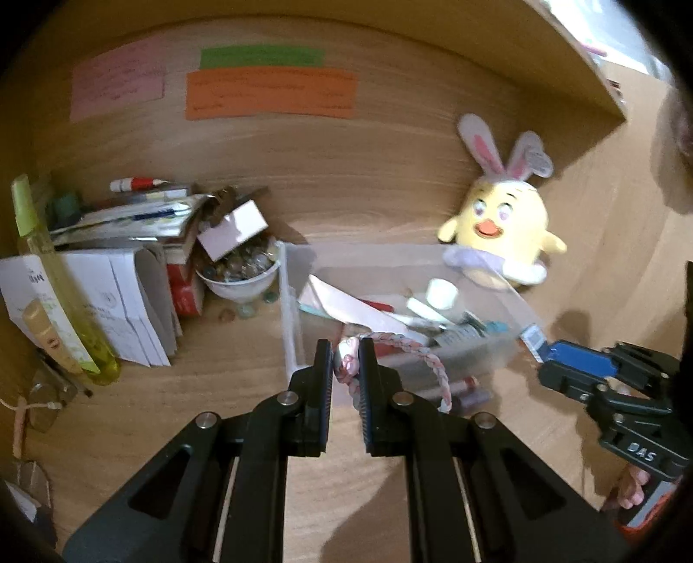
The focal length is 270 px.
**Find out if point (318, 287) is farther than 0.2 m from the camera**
yes

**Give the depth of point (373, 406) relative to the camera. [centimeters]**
7.6 cm or so.

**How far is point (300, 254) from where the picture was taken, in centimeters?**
Somewhere near 29.0 cm.

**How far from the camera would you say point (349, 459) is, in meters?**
0.180 m or so.

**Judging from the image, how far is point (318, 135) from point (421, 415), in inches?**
approx 12.8 in

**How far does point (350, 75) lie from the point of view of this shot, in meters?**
The camera is 0.260 m from point (350, 75).

